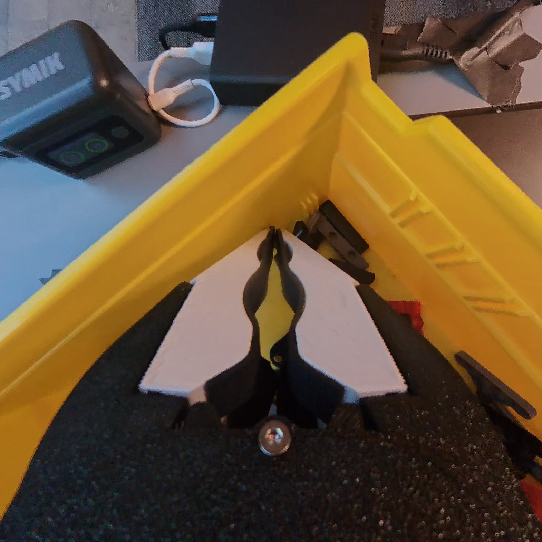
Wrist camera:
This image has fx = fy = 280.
Operator: From where this photo was taken, how far away is the spot at pixel (161, 284)? (in mm)
Robot: 117 mm.
Operator: From this vantage point, how far off is the spot at pixel (106, 356)? (in mm)
Robot: 73 mm.
Operator: Work out how far the spot at pixel (322, 194) is from the camera's viewpoint. (in mm)
Robot: 154 mm.
